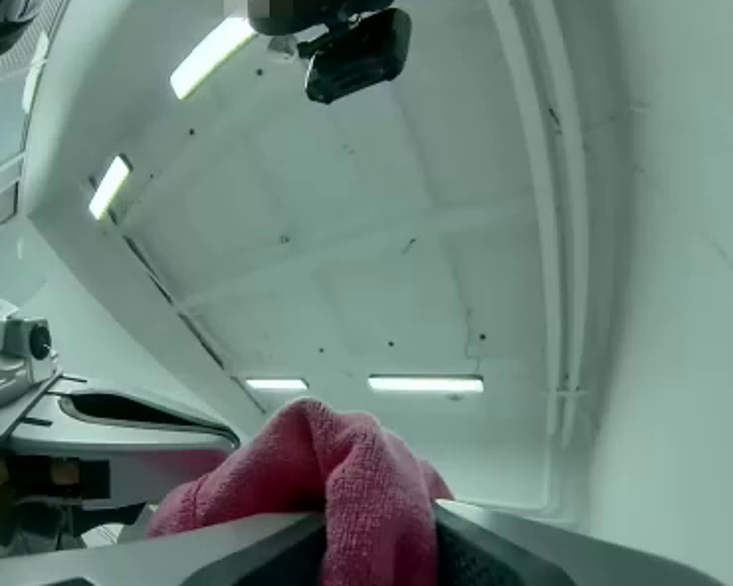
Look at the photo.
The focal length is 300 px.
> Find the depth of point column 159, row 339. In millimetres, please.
About 4085 millimetres.
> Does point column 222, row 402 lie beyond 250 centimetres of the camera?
Yes.
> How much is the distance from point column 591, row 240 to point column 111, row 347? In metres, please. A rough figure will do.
About 5.36 metres.
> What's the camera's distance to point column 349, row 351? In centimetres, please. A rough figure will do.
About 366 centimetres.
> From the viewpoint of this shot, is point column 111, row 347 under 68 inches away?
No.
